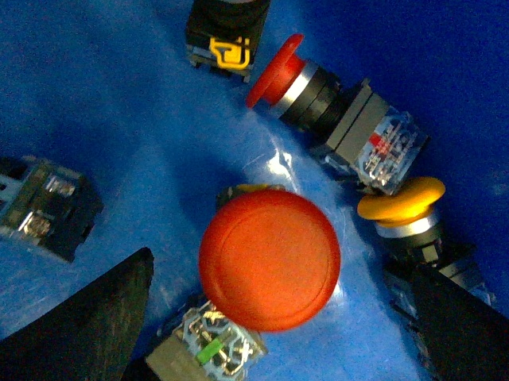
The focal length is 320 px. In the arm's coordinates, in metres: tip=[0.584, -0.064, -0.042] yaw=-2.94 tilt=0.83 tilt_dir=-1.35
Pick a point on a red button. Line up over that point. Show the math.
Red button: at (270, 258)
Spot straight below the gripper: (282, 261)
Gap right in the picture ≈ -0.005 m
Gap up in the picture ≈ -0.001 m
Picture right, in the arm's axes = (cos(yaw), sin(yaw)) = (cos(-2.94), sin(-2.94)) = (-0.980, -0.200)
Picture up, in the arm's axes = (-sin(yaw), cos(yaw)) = (0.200, -0.980)
Move = gap right × picture right + gap up × picture up = -0.005 × (-0.980, -0.200) + (-0.001) × (0.200, -0.980) = (0.005, 0.002) m
Target = tip + move = (0.584, -0.064) + (0.005, 0.002) = (0.589, -0.062) m
Length of the move = √(0.005² + 0.002²) = 0.005 m
Already lined up (within 0.02 m)? 0.005 < 0.02, so yes
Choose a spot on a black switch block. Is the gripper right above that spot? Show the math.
Black switch block: at (223, 36)
Spot straight below the gripper: (282, 261)
Gap right in the picture ≈ -0.022 m
Gap up in the picture ≈ 0.082 m
Picture right, in the arm's axes = (cos(yaw), sin(yaw)) = (cos(-2.94), sin(-2.94)) = (-0.980, -0.200)
Picture up, in the arm's axes = (-sin(yaw), cos(yaw)) = (0.200, -0.980)
Move = gap right × picture right + gap up × picture up = -0.022 × (-0.980, -0.200) + 0.082 × (0.200, -0.980) = (0.038, -0.076) m
Target = tip + move = (0.584, -0.064) + (0.038, -0.076) = (0.622, -0.140) m
Length of the move = √(0.038² + (-0.076)²) = 0.085 m
Lined up (within 0.02 m)? 0.085 ≥ 0.02, so no
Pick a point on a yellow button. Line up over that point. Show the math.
Yellow button: at (402, 199)
Spot straight below the gripper: (282, 261)
Gap right in the picture ≈ 0.053 m
Gap up in the picture ≈ 0.029 m
Picture right, in the arm's axes = (cos(yaw), sin(yaw)) = (cos(-2.94), sin(-2.94)) = (-0.980, -0.200)
Picture up, in the arm's axes = (-sin(yaw), cos(yaw)) = (0.200, -0.980)
Move = gap right × picture right + gap up × picture up = 0.053 × (-0.980, -0.200) + 0.029 × (0.200, -0.980) = (-0.046, -0.039) m
Target = tip + move = (0.584, -0.064) + (-0.046, -0.039) = (0.538, -0.103) m
Length of the move = √((-0.046)² + (-0.039)²) = 0.060 m
Already lined up (within 0.02 m)? 0.060 ≥ 0.02, so no
